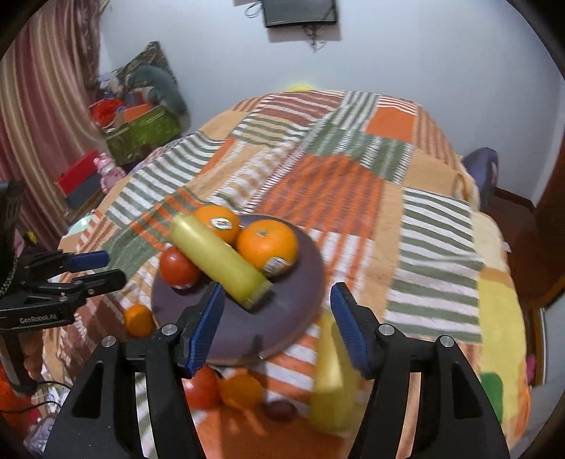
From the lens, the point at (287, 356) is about 16.7 cm away.
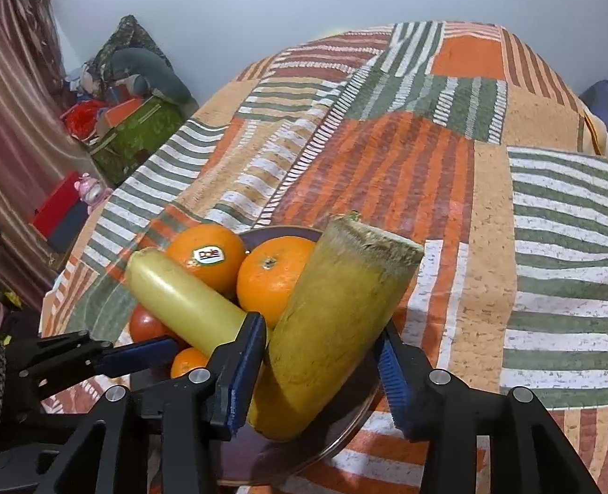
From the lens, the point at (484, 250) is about 16.3 cm away.
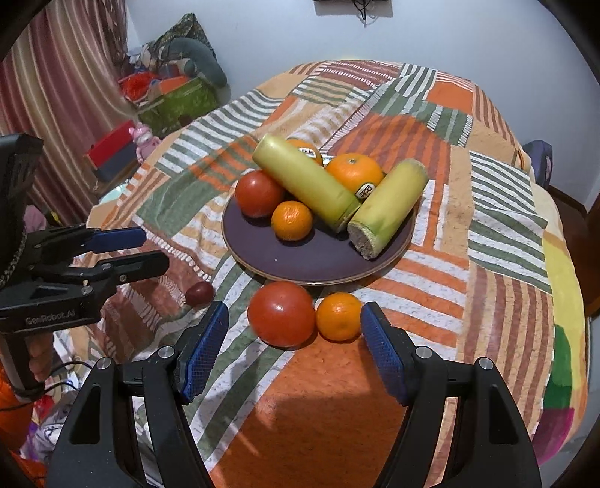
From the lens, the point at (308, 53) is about 99.3 cm away.
